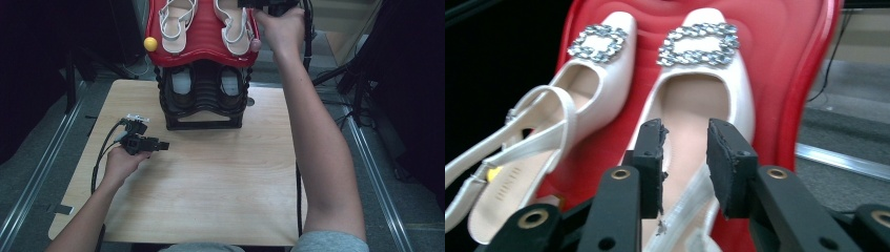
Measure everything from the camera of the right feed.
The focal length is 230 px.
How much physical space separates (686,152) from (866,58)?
4.633 ft

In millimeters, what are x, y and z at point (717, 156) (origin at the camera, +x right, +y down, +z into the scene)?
(20, 12, 90)

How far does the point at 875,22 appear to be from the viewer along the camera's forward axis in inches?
39.57

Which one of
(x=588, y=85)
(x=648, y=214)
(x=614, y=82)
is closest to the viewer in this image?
(x=648, y=214)

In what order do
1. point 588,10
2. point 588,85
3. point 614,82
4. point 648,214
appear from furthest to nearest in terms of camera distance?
point 588,10 → point 588,85 → point 614,82 → point 648,214

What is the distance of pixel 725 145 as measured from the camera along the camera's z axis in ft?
0.276

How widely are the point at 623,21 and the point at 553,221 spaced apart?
20.4 centimetres

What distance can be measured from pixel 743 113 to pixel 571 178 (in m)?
0.192

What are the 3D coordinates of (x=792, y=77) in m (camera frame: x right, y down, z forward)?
(0.093, -0.035, 0.169)

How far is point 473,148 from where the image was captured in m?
0.171

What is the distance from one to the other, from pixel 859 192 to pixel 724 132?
53.12 inches

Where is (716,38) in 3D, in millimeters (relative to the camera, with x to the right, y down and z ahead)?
(36, -65, 168)

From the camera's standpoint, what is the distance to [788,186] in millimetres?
64

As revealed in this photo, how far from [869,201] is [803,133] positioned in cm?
44.3

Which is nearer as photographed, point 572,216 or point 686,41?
point 572,216

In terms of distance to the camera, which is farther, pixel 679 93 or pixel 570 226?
pixel 679 93

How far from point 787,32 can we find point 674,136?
0.121 meters

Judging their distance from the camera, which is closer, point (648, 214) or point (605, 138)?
point (648, 214)

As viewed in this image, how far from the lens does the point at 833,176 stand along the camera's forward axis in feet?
3.729

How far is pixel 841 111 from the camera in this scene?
138.7 centimetres

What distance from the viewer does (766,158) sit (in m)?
0.167

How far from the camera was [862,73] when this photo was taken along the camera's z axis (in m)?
1.547

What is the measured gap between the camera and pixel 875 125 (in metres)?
1.275
